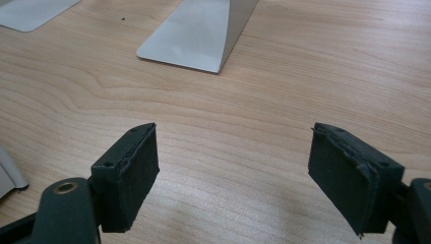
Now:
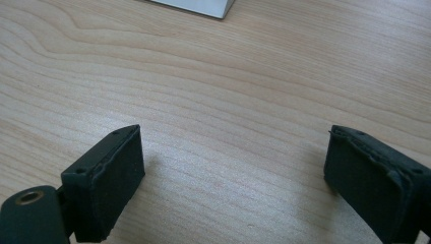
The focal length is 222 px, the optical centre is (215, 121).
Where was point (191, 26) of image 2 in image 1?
[193, 81]
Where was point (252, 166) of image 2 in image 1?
[246, 197]
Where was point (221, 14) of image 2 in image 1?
[217, 69]
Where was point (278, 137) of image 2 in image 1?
[267, 172]
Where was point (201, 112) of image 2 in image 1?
[203, 153]
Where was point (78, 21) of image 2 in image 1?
[102, 82]
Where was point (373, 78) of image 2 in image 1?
[346, 116]
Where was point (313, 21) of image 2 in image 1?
[294, 70]
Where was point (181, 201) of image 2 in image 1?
[188, 230]
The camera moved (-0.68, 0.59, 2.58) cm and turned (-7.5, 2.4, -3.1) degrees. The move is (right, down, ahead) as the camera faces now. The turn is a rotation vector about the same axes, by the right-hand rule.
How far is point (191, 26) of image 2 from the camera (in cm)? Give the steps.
In image 1: (193, 81)
Lens distortion: small
Corrected for the turn = (193, 81) rotated by (7.5, -2.4, 3.1) degrees = (186, 48)
Parallax in y = 48 - 26 = 22 px
Pixels from centre = 48 - 121 = -73 px
Depth = (focal length * move down - pixels from centre * move ahead) / parallax = (222 * 0.59 - (-73) * 2.58) / 22 = (130.98 - (-188.34)) / 22 = 319.32 / 22 = 14.5 cm
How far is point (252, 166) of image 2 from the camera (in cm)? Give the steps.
In image 1: (246, 197)
Lens distortion: small
Corrected for the turn = (246, 197) rotated by (7.5, -2.4, 3.1) degrees = (232, 167)
Parallax in x = 232 - 252 = -20 px
Pixels from centre = 232 - 215 = 17 px
Depth = (focal length * move right - pixels from centre * move ahead) / parallax = (222 * (-0.68) - 17 * 2.58) / (-20) = (-150.96 - 43.86) / (-20) = -194.82 / (-20) = 9.7 cm
